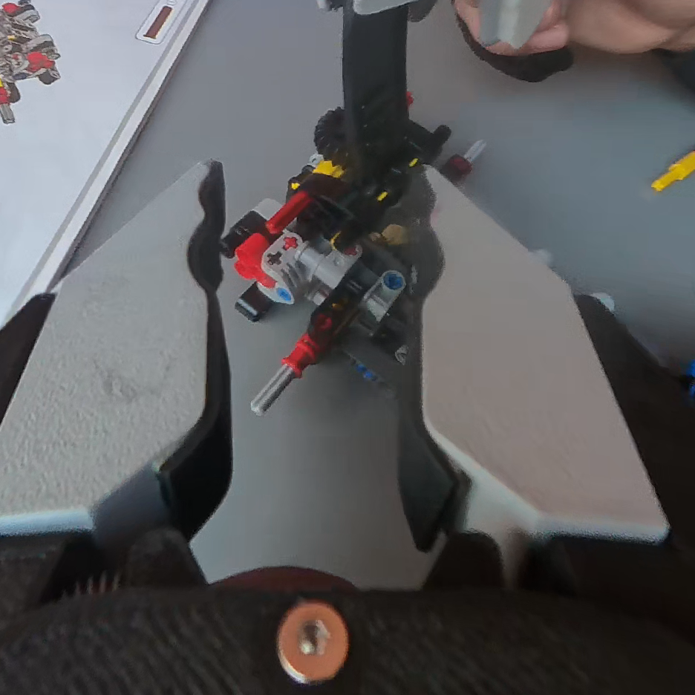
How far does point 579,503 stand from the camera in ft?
0.231

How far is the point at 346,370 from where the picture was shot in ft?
0.630

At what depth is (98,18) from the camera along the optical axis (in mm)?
228

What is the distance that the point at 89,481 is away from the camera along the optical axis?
69mm

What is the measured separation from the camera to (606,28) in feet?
0.681

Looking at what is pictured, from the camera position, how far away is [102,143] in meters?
0.203

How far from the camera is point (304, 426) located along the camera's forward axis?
183mm

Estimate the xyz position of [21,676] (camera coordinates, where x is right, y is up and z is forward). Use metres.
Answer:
(-0.026, -0.025, 0.053)

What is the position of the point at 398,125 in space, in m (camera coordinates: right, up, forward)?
(0.013, 0.060, 0.151)

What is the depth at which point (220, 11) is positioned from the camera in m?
0.248

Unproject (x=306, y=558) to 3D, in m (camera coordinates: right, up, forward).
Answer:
(-0.012, -0.051, 0.170)

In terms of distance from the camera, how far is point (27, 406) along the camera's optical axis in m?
0.076
